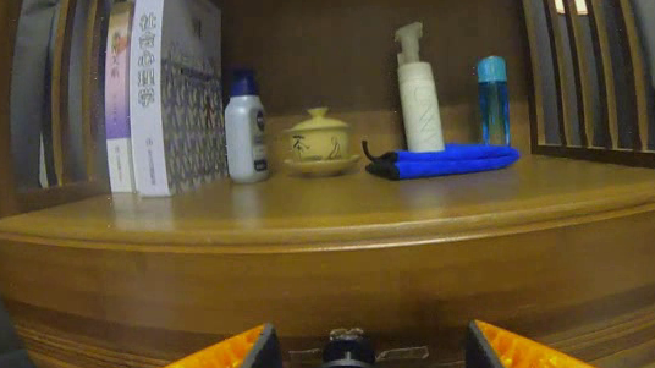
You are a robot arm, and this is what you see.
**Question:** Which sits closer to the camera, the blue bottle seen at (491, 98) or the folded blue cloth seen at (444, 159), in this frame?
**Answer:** The folded blue cloth.

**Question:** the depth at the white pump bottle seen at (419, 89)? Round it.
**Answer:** Around 43 cm.

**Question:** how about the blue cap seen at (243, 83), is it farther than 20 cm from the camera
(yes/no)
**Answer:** Yes.

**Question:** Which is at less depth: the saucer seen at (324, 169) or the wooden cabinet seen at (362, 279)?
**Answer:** The wooden cabinet.

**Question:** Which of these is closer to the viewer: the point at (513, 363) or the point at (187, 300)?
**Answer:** The point at (513, 363).

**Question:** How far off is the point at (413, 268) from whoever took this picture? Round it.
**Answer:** Around 19 cm.

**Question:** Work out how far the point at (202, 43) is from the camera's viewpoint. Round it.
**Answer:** Around 42 cm.

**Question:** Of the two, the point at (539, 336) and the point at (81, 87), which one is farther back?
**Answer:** The point at (81, 87).

